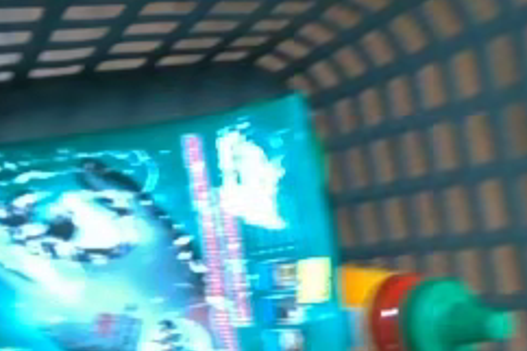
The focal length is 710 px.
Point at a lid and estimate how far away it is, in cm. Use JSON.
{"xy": [451, 323], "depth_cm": 31.5}
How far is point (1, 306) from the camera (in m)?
0.309
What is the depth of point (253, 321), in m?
0.335
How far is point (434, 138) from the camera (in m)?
0.382
